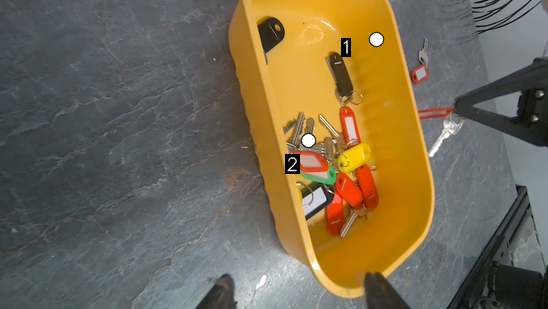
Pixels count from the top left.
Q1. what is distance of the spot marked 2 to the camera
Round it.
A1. 24 cm

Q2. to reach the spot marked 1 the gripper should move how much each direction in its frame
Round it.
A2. right 8 cm / up 7 cm / forward 21 cm

